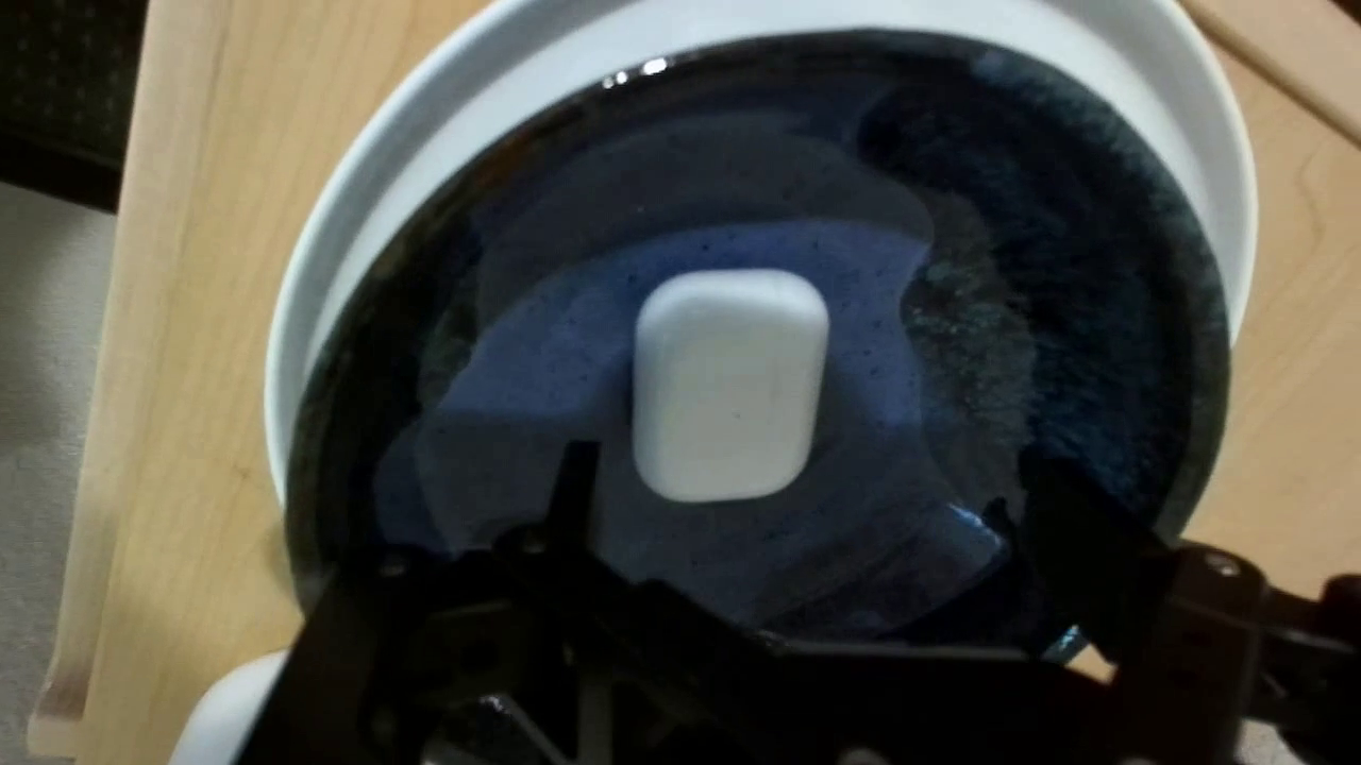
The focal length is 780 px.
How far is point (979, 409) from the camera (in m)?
0.195
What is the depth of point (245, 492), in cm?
21.5
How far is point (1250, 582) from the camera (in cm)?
11.3
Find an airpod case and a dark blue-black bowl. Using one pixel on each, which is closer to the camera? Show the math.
Airpod case: at (731, 384), depth ~ 18.2 cm
Dark blue-black bowl: at (1106, 309), depth ~ 15.7 cm
Depths: 15.7 < 18.2
Answer: dark blue-black bowl
